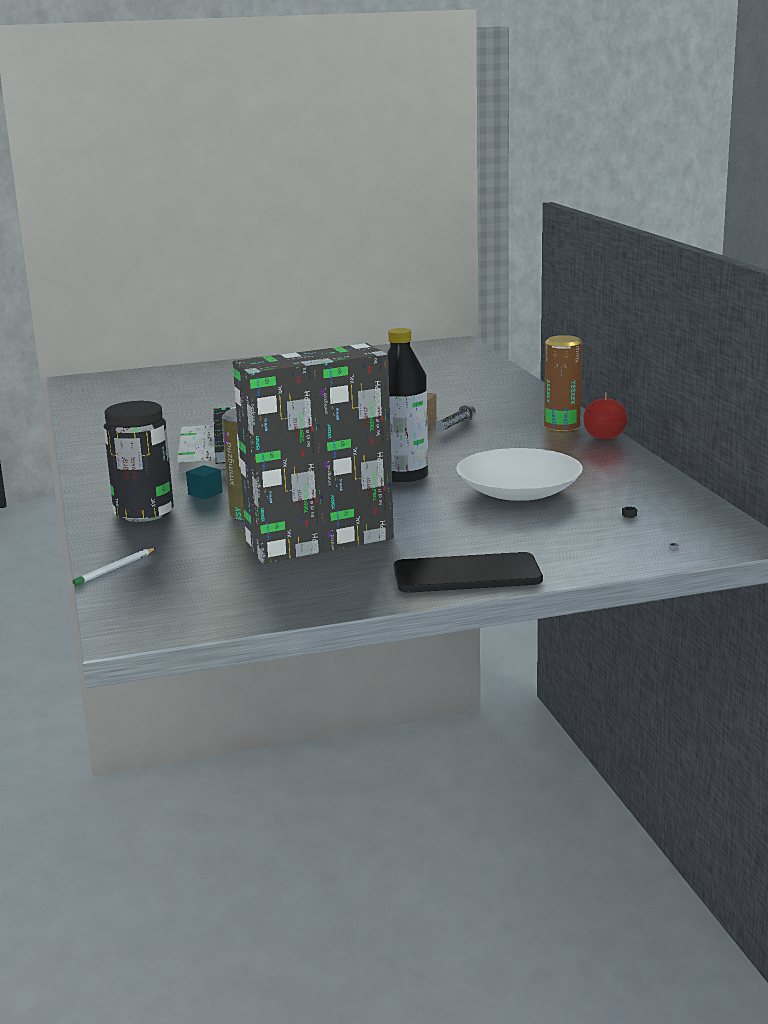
Measure the width of the jar at column 138, row 461 from the image.

7 centimetres

How long is the jar at column 138, row 461?

15 centimetres

Tell me the distance between the jar at column 138, row 461 and the bolt at column 457, row 417.

54 centimetres

Tell me how far it is between the pencil at column 112, row 566 and the bowl at column 519, row 473.

56 centimetres

The bolt and the pencil: which one is nearer to the camera?

the pencil

